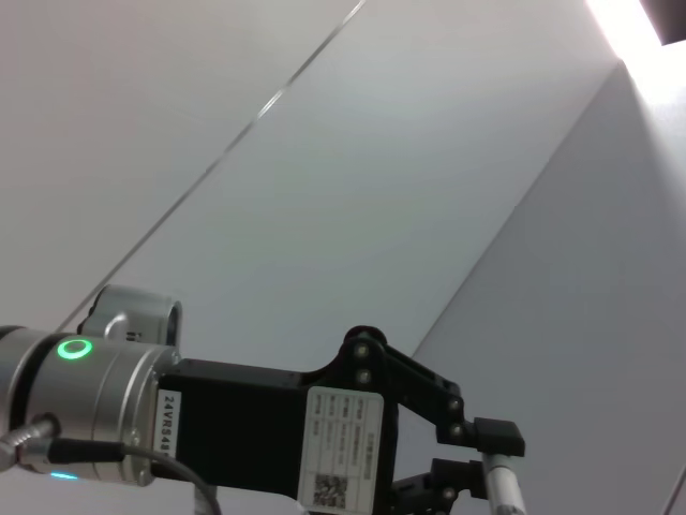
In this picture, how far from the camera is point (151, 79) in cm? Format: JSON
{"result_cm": 68}
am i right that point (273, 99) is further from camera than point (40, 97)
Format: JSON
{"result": true}
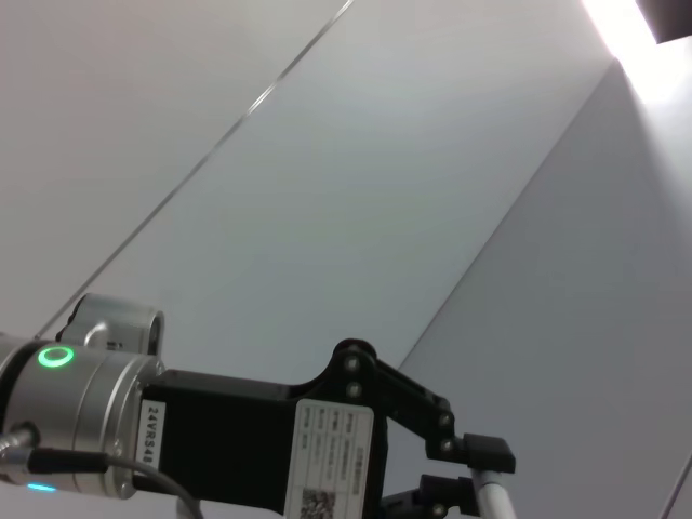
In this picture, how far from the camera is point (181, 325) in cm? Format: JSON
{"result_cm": 70}
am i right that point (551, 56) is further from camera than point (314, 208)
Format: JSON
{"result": true}
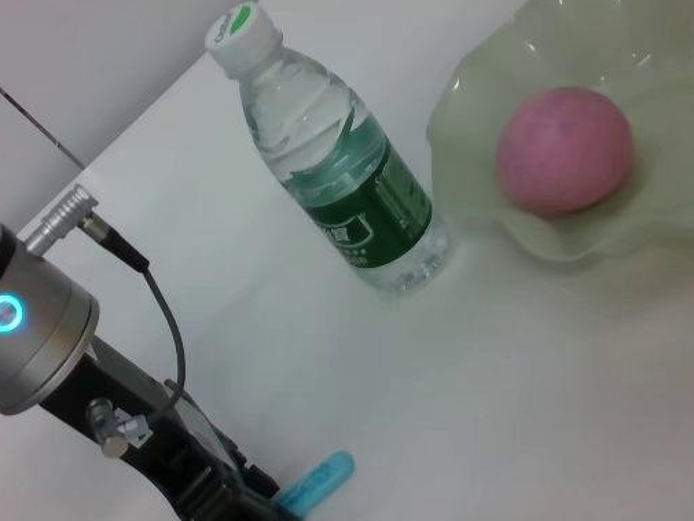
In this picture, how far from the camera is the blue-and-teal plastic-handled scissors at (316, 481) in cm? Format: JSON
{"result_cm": 41}
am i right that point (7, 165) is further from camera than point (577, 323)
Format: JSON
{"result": true}
